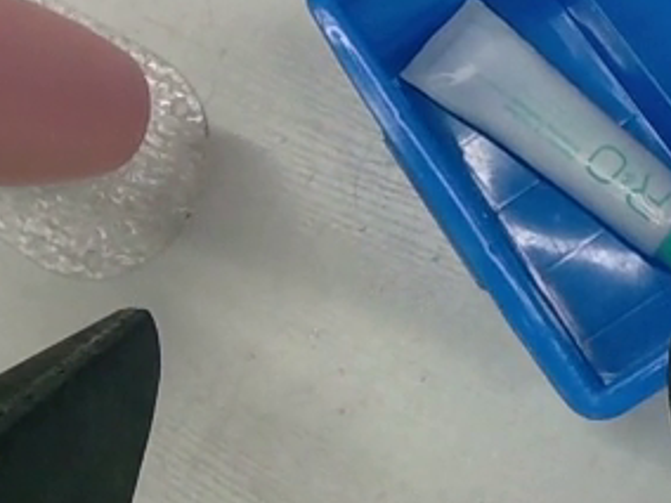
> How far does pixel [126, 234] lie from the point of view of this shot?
Around 18.1 in.
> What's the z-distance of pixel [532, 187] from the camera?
Around 15.6 in.
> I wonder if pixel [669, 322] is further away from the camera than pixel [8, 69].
Yes.
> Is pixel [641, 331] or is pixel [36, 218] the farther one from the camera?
Pixel [36, 218].
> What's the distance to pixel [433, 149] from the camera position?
Around 13.1 in.
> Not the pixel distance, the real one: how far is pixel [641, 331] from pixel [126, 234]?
Around 9.6 in.
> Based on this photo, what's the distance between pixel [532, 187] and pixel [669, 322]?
Around 3.2 in.
